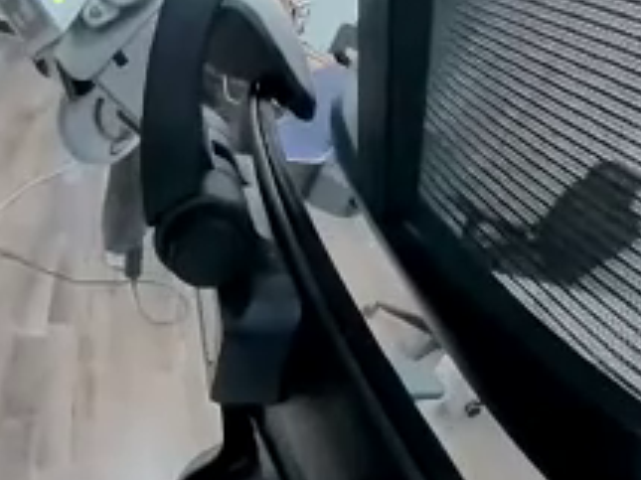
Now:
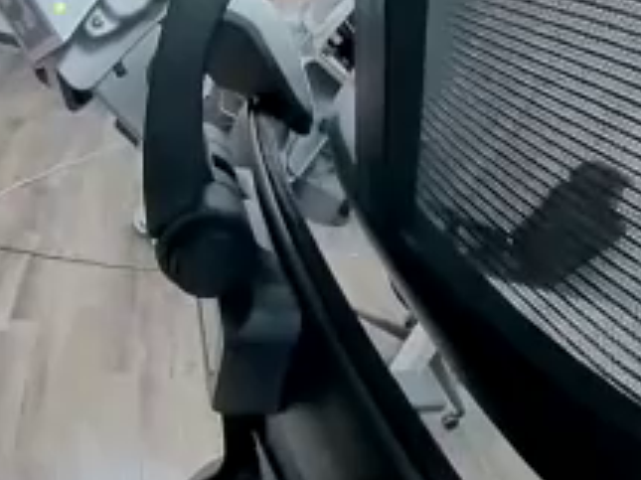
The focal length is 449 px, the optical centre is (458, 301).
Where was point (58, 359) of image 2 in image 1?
[103, 364]
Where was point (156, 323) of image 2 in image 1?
[193, 323]
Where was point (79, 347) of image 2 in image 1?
[121, 351]
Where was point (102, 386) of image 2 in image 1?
[150, 389]
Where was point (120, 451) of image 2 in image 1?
[175, 453]
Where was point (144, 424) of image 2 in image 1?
[195, 425]
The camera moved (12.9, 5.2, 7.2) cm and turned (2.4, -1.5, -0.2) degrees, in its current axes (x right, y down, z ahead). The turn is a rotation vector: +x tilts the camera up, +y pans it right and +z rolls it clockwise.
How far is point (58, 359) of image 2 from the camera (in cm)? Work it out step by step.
In image 1: (103, 364)
Lens distortion: too large to triangulate
Estimated depth ≈ 91.5 cm
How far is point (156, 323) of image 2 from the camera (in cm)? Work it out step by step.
In image 1: (193, 323)
Lens distortion: too large to triangulate
Estimated depth ≈ 120.9 cm
